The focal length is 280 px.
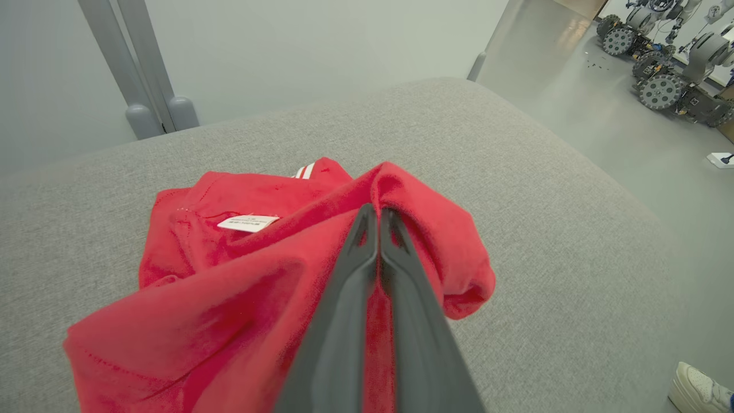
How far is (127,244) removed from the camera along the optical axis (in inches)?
7.88

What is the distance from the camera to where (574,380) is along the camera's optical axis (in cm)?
21.1

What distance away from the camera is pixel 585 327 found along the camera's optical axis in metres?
0.242

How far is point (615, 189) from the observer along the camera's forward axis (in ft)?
1.322

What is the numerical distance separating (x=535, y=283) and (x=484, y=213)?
81 mm

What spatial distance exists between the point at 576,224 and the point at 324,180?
0.975 feet

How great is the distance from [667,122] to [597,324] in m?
2.440

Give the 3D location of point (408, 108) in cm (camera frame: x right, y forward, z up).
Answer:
(6.1, 41.0, 13.1)

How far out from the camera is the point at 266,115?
350 mm

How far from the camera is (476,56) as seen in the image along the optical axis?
1.005m

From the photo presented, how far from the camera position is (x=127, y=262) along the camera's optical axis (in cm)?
19.2

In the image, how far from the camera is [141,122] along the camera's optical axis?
1.635ft

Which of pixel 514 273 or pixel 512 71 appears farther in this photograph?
pixel 512 71

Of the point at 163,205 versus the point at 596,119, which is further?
the point at 596,119

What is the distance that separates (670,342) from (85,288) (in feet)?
1.618

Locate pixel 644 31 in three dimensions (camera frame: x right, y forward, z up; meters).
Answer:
(2.296, 2.171, 1.373)

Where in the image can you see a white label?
(248, 223)

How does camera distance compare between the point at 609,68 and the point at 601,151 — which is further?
the point at 609,68
